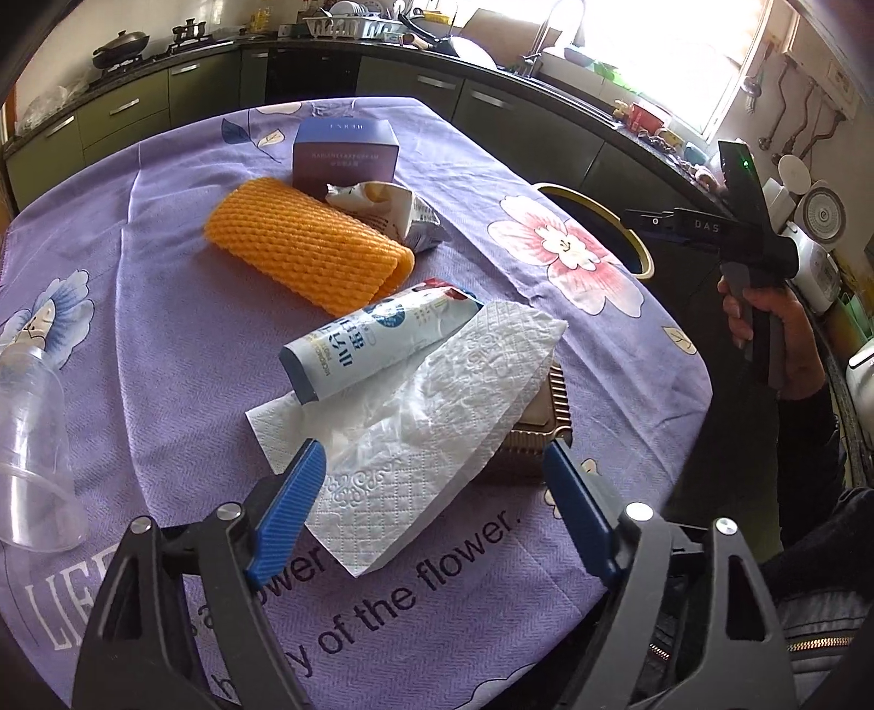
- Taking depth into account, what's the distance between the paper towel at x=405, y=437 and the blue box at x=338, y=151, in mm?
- About 199 millimetres.
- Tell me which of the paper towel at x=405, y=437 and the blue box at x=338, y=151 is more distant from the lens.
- The blue box.
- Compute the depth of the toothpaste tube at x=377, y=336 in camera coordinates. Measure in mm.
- About 138 millimetres.
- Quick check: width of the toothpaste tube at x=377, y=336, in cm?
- About 2.8 centimetres.
